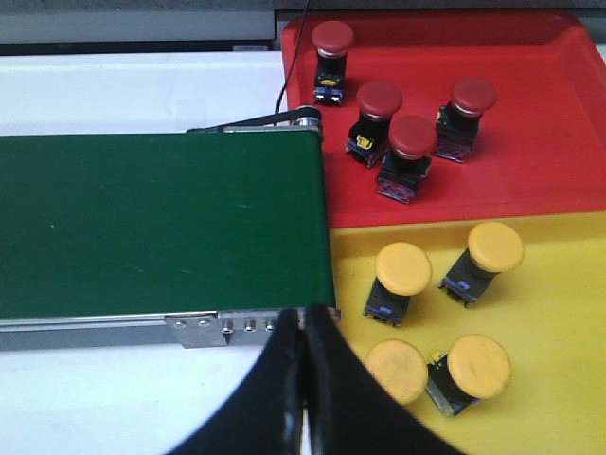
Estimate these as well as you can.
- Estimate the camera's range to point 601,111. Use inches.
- I'd say 18.3 inches.
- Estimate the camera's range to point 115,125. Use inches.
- I'd say 18.2 inches.
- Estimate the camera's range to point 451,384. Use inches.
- I'd say 11.9 inches.
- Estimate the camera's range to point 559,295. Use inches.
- I'd say 15.1 inches.
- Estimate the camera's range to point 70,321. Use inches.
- I'd say 11.7 inches.
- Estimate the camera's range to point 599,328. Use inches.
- I'd say 14.6 inches.
